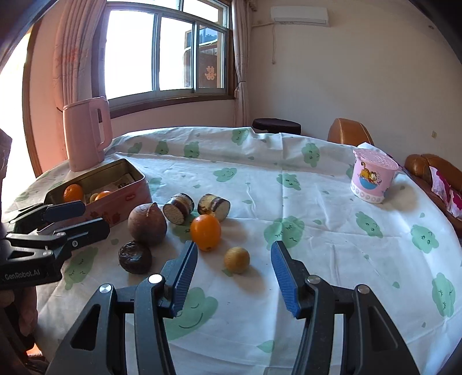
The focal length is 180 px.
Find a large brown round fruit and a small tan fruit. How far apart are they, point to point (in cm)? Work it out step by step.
Large brown round fruit: pixel (147, 224), depth ≈ 17.0 cm
Small tan fruit: pixel (236, 258), depth ≈ 16.0 cm
Offset in the image plane ≈ 9.8 cm
Depth offset = 17.0 - 16.0 = 1.0 cm
Distance = sqrt(offset in the image plane^2 + depth offset^2) = sqrt(9.8^2 + 1.0^2) = 9.9 cm
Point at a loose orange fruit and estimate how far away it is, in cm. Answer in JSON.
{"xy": [205, 232], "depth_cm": 18.0}
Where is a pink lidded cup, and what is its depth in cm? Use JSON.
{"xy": [372, 179], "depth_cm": 25.0}
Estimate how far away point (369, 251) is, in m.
0.17
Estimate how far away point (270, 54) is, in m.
1.83
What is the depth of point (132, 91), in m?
1.09
